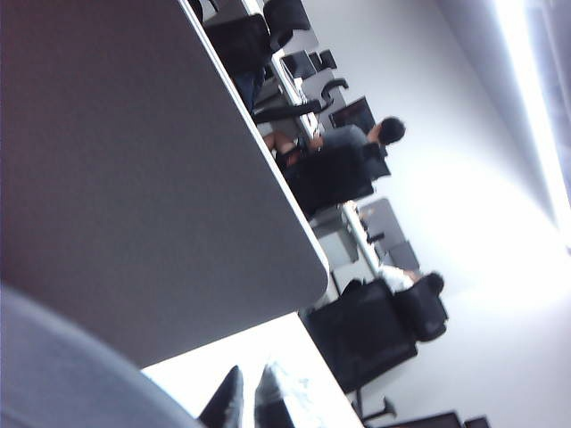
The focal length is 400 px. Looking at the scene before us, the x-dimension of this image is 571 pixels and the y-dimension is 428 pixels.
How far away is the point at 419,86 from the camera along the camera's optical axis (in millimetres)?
4160

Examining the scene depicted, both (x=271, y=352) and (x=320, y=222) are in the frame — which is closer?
(x=271, y=352)

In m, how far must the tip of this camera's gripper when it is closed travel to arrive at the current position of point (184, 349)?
0.34

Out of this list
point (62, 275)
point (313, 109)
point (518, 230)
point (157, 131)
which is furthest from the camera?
point (518, 230)

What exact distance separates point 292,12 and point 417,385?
3590 mm

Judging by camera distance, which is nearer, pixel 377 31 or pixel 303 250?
pixel 303 250

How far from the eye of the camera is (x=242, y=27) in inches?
63.10

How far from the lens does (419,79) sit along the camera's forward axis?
4158mm

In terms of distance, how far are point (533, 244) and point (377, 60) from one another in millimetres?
2418

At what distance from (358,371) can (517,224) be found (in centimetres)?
285.9

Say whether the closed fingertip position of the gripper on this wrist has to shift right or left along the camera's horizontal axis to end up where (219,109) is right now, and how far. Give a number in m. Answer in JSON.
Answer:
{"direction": "left", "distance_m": 0.043}

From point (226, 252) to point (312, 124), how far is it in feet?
10.90

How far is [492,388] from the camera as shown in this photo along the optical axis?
370.4cm

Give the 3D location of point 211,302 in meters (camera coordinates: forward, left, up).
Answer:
(0.377, 0.073, -0.084)

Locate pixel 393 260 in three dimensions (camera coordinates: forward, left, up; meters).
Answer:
(4.217, -1.073, -0.499)

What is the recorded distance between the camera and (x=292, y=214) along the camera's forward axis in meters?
0.33

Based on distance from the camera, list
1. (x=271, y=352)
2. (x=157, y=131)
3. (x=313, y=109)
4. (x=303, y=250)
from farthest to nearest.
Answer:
(x=313, y=109)
(x=271, y=352)
(x=303, y=250)
(x=157, y=131)

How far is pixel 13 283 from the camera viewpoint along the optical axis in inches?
15.33

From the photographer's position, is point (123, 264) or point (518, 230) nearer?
point (123, 264)

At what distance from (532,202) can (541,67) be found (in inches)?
50.79

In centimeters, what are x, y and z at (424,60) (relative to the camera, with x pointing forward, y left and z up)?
(414.3, -135.7, 155.2)

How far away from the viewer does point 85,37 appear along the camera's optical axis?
0.942 feet

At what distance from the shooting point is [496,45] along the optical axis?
13.061 ft

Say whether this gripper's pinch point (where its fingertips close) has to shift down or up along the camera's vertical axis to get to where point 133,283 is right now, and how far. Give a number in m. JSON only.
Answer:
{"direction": "down", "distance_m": 0.028}

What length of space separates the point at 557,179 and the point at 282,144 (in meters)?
2.60

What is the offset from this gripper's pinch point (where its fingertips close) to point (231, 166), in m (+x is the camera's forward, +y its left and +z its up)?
(0.221, 0.037, 0.074)

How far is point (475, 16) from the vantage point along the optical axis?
394.5 cm
